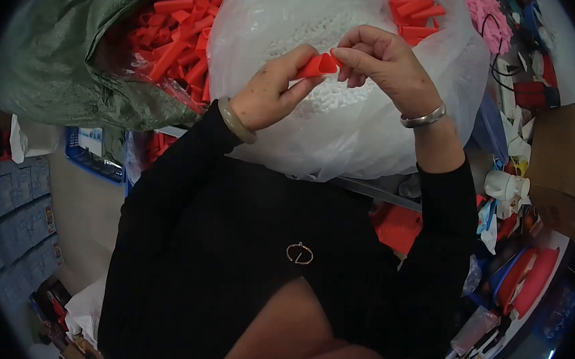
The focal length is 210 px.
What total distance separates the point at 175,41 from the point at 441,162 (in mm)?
431

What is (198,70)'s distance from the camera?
31.9 cm

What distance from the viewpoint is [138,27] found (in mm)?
236

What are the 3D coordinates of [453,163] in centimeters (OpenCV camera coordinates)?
(18.7, -1.6, 17.8)

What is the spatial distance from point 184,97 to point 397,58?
1.103 ft

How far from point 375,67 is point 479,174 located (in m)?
0.595

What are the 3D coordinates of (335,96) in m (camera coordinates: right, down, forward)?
(0.091, -0.156, 0.364)

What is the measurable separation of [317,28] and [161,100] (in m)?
0.333

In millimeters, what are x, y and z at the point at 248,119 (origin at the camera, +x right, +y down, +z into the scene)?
(-44, -66, 220)

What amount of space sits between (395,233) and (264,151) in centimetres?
60.2

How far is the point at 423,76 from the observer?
0.146 metres

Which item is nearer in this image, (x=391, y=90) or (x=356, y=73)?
(x=391, y=90)

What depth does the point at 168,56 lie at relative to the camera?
26.9 cm

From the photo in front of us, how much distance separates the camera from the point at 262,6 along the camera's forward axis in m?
0.200

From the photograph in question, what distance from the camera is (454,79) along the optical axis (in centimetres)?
22.7

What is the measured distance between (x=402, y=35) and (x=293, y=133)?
0.319 m

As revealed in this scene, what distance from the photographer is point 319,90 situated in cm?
36.4

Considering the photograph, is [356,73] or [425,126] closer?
[425,126]

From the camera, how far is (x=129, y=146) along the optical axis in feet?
2.311

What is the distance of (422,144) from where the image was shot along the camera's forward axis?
0.199 meters
